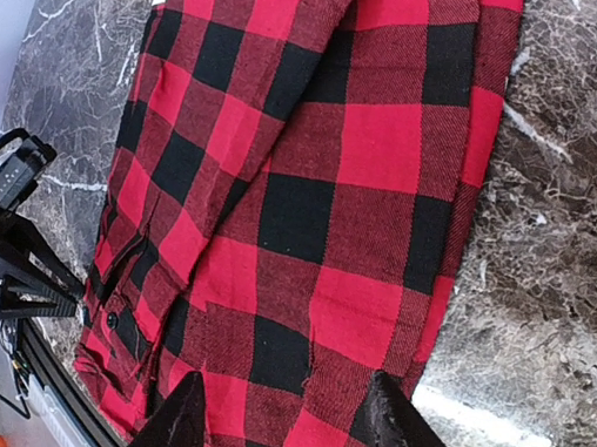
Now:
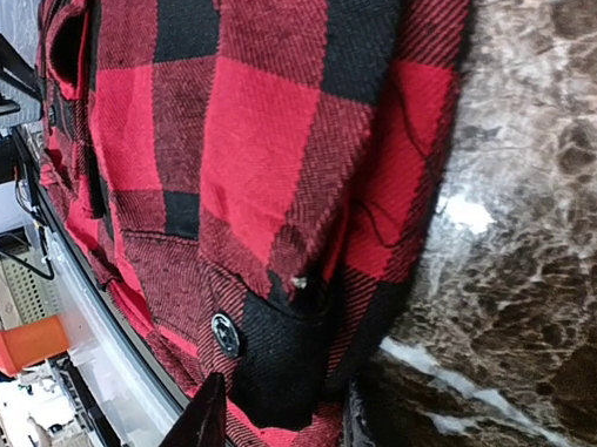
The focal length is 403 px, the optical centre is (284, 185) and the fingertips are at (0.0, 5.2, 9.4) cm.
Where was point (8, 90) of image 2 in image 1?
[45, 290]
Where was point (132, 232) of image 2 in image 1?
out of view
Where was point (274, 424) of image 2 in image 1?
out of view
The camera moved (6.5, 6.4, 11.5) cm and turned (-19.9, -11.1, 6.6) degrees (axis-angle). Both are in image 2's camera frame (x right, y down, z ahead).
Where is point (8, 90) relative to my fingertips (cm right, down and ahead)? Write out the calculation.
Match in image 1: (45, 290)
Lens distortion: too large to triangulate
Estimated depth ~ 21.5 cm
Right of the camera ~ -17.9 cm
Down from the camera ~ -6.1 cm
Offset = (right, down, depth) - fingertips = (-17.9, -6.1, 21.5) - (0.0, 5.2, 9.4) = (-17.9, -11.3, 12.1) cm
Would closing now pinch that exact spot? no
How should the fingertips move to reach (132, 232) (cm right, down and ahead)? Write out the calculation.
Match in image 1: out of view, so can't triangulate
Estimated depth ~ 11.7 cm
Right of the camera ~ -4.7 cm
Down from the camera ~ 1.5 cm
Offset = (right, down, depth) - fingertips = (-4.7, 1.5, 11.7) - (0.0, 5.2, 9.4) = (-4.7, -3.7, 2.3) cm
Would closing now pinch that exact spot? no
